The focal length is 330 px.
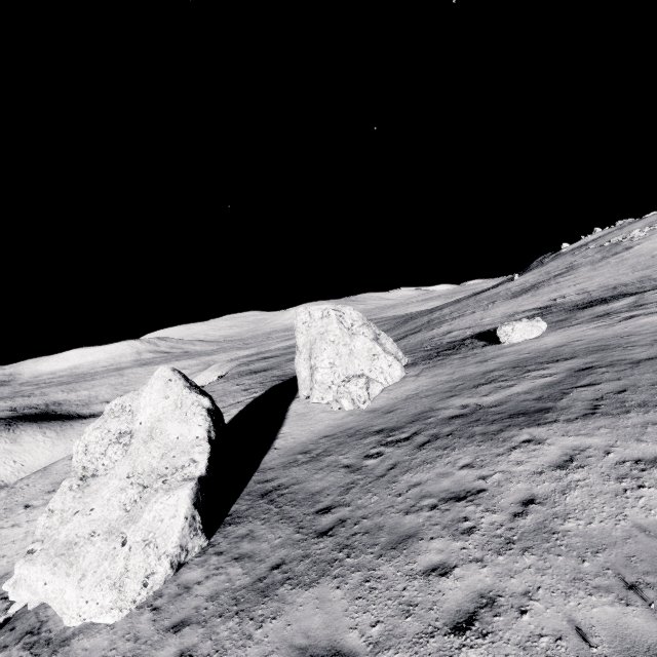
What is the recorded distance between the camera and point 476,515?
6922 millimetres

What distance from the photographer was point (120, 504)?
33.8ft

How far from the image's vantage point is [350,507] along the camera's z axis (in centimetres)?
914

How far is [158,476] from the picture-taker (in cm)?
1101

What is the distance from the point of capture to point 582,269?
133 ft

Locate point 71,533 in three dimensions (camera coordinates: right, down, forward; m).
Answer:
(-7.49, 5.97, 9.57)

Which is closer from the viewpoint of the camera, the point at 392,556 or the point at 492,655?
the point at 492,655

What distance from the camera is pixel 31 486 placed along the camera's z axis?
30094 millimetres

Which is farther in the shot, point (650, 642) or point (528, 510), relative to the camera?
point (528, 510)

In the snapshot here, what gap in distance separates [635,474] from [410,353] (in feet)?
65.5

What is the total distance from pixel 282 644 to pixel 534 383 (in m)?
11.4

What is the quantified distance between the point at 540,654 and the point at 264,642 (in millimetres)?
4607

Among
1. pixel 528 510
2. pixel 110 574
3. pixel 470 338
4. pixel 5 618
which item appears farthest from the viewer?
pixel 470 338

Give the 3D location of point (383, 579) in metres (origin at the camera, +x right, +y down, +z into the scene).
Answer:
(1.06, 4.86, 6.36)

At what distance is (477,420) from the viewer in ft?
35.6

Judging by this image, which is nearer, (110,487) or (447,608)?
(447,608)

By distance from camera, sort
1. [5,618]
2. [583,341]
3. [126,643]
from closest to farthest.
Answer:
[126,643] → [5,618] → [583,341]

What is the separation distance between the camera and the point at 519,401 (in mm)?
11188

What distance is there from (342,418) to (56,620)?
1222 cm

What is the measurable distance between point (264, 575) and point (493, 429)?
23.8 feet

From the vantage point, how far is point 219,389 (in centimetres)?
4406

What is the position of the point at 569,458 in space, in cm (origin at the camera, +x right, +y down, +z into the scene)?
(543, 293, 741)

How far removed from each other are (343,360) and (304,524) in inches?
385
